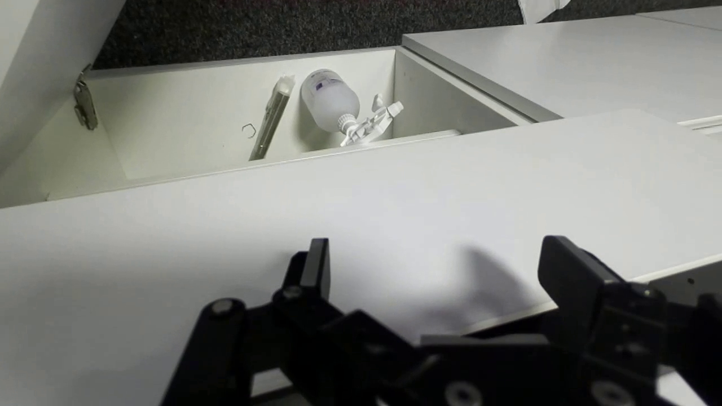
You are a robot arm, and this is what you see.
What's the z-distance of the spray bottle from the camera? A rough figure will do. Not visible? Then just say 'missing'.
The z-distance from the camera to the spray bottle is 66 cm.

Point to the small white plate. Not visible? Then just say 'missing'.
missing

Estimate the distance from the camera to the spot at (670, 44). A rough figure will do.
The camera sees the spot at (670, 44) at a depth of 70 cm.

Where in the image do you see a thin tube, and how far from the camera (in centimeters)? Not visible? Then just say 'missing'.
(272, 118), 76 cm

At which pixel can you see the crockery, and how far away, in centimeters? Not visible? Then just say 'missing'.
missing

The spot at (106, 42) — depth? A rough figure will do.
The estimated depth of the spot at (106, 42) from the camera is 76 cm.

